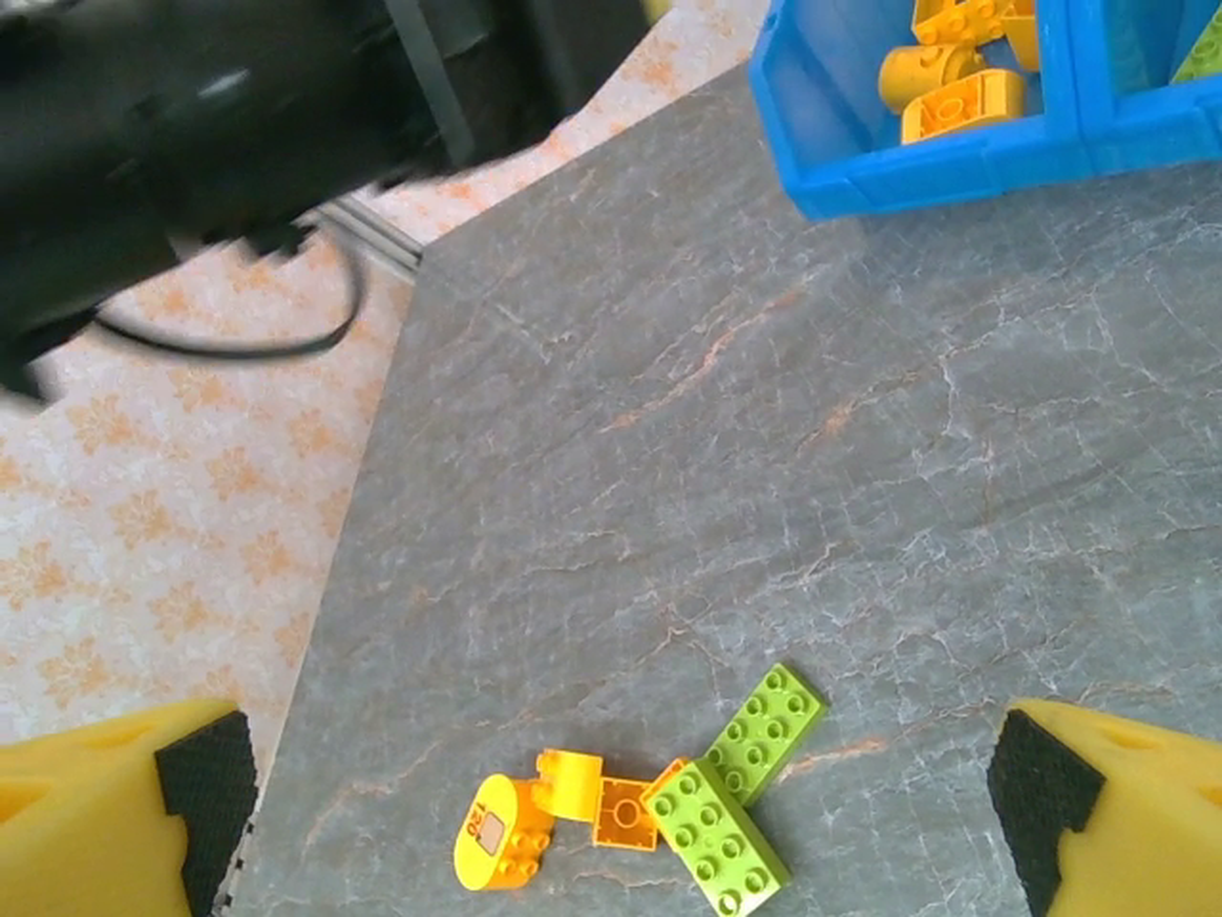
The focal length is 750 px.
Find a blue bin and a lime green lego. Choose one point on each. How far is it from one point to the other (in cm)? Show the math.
Blue bin: at (1104, 109), depth: about 30.7 cm
Lime green lego: at (736, 868), depth: about 32.8 cm
Gap in the image plane: about 35.9 cm
Depth gap = 32.8 - 30.7 = 2.1 cm
Straight-line distance = sqrt(gap in the image plane^2 + depth gap^2) = sqrt(35.9^2 + 2.1^2) = 36.0 cm
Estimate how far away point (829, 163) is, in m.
0.434
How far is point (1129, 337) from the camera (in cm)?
32.5
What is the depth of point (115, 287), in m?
0.164
